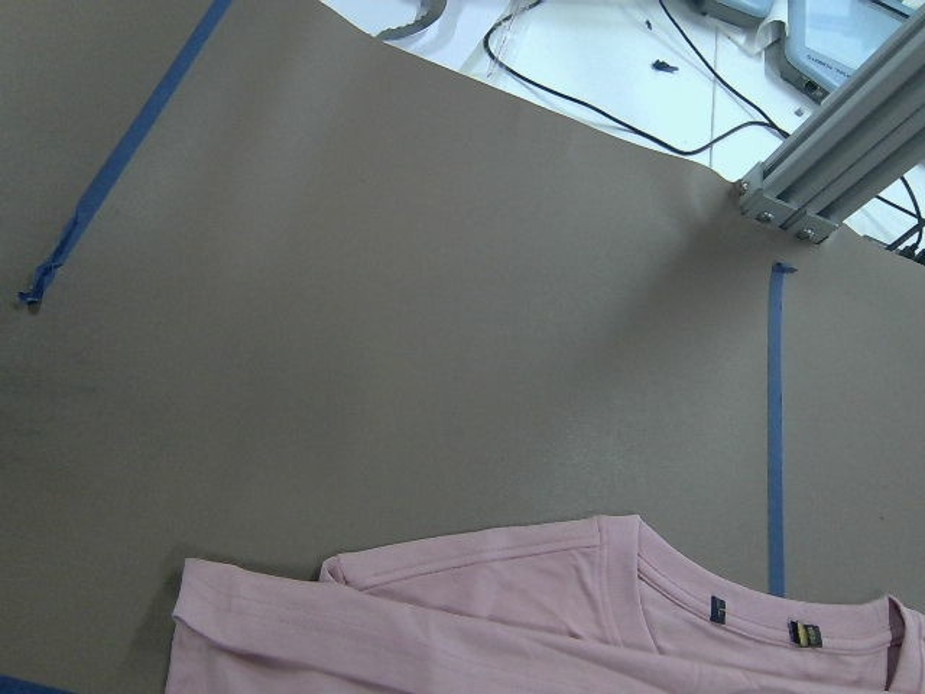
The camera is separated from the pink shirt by 12.7 inches.
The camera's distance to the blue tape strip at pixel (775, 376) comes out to 16.4 inches.
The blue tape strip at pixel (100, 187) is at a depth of 13.5 inches.
